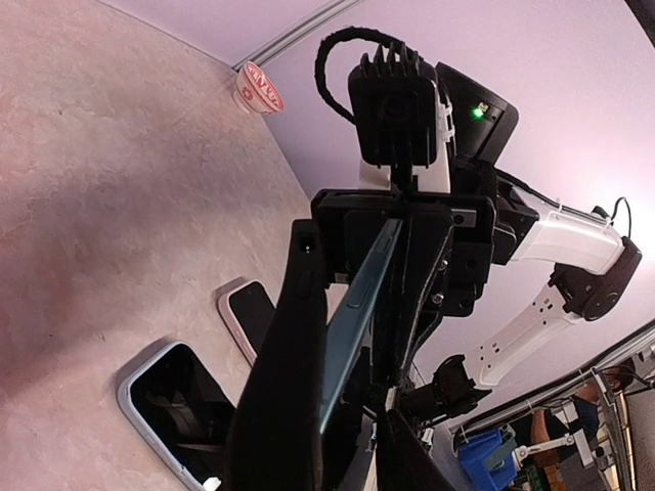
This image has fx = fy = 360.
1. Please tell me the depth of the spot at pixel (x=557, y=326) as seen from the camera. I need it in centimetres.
46.2cm
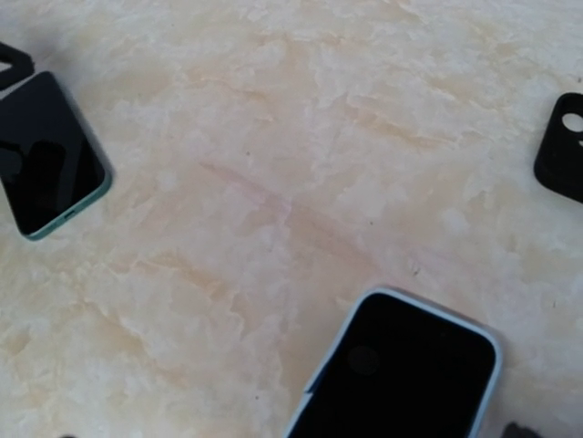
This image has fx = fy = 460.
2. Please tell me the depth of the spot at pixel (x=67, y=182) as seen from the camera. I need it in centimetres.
29.2cm
